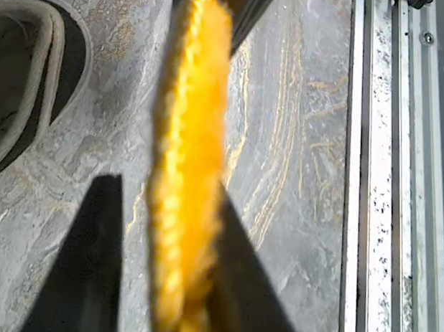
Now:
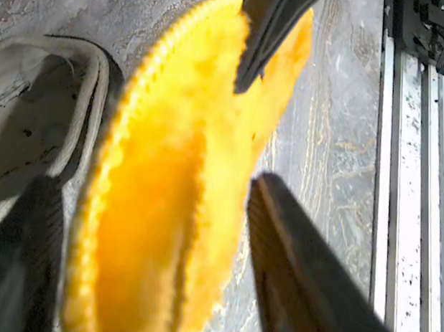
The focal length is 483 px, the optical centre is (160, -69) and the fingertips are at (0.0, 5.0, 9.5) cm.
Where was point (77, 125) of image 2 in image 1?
[33, 88]
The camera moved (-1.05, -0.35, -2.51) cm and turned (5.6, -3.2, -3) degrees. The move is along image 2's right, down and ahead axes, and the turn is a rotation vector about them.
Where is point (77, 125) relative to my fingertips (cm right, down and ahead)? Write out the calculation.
Match in image 1: (33, 88)
Lens distortion: small
Corrected for the turn = (33, 88) rotated by (-5.6, 3.2, 3) degrees = (48, 133)
Shift in x = 48 - 77 = -29 px
Pixels from centre = 48 - 160 = -112 px
Depth = (focal length * move right - pixels from centre * move ahead) / shift = (483 * (-1.05) - (-112) * (-2.51)) / (-29) = (-507.15 - 281.12) / (-29) = -788.27 / (-29) = 27.2 cm
Right of the camera ~ -4.7 cm
Down from the camera ~ 10.3 cm
Offset = (right, down, depth) - fingertips = (-4.7, 10.3, 27.2) - (0.0, 5.0, 9.5) = (-4.7, 5.3, 17.7) cm
Would the fingertips close on that exact spot? no
